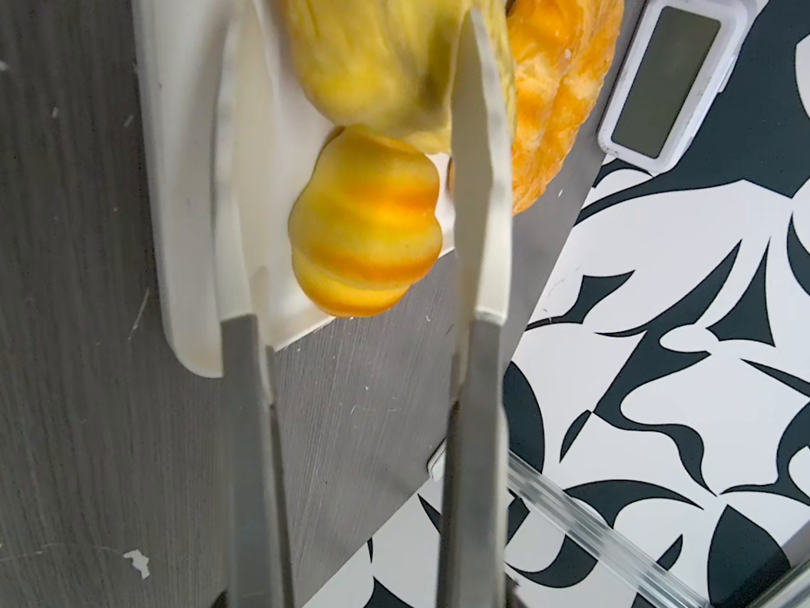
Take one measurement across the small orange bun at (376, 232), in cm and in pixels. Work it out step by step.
Real size ≈ 5.8 cm
Endpoints: (300, 194), (434, 262)
Size in pixels = √((434 − 300)² + (262 − 194)²) = 150 px
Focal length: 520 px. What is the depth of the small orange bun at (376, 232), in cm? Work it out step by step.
Distance = focal length × real size / size in pixels = 520 × 5.8 / 150 = 20.1 cm
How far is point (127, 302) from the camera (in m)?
0.180
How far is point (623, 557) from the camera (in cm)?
74.2
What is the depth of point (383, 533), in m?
0.709
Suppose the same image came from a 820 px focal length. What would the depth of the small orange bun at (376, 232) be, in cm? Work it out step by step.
Distance = focal length × real size / size in pixels = 820 × 5.8 / 150 = 31.7 cm
